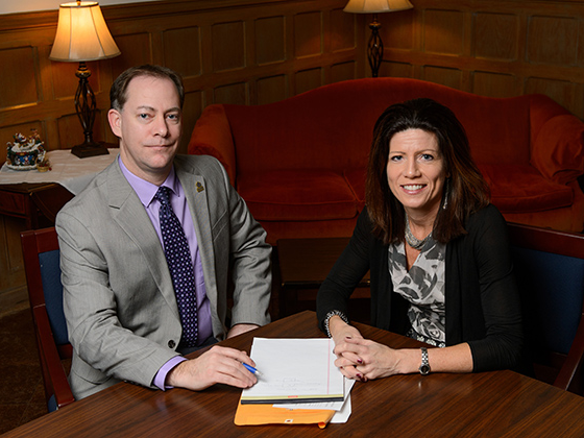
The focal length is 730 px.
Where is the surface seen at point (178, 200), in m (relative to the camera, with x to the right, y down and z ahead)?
(-0.34, -0.05, 2.18)

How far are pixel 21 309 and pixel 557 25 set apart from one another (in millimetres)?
3884

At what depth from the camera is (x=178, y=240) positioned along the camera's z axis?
6.94ft

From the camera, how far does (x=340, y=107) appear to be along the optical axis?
490 centimetres

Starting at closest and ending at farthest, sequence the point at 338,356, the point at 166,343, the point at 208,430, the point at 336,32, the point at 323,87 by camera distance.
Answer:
the point at 208,430 → the point at 338,356 → the point at 166,343 → the point at 323,87 → the point at 336,32

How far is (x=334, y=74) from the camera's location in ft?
19.6

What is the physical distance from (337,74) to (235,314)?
13.3ft

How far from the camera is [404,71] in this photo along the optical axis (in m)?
6.01

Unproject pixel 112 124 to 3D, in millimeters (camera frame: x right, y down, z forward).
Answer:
(-520, -273, 2116)

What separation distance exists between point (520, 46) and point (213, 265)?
3.83 m

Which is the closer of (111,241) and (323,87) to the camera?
(111,241)

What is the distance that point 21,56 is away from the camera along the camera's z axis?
3.88m

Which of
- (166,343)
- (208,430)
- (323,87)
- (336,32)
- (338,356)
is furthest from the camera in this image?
(336,32)

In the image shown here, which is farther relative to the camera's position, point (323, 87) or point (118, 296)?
point (323, 87)

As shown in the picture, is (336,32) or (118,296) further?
(336,32)

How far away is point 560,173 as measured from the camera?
439cm

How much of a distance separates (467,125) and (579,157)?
772 millimetres

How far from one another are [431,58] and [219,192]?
3922mm

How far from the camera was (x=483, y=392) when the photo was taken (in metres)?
1.60

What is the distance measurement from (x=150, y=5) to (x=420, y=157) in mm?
2983

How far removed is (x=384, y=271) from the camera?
2.17m

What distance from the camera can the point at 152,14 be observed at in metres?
4.53

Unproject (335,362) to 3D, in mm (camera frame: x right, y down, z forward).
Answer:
(101, 335, 1711)
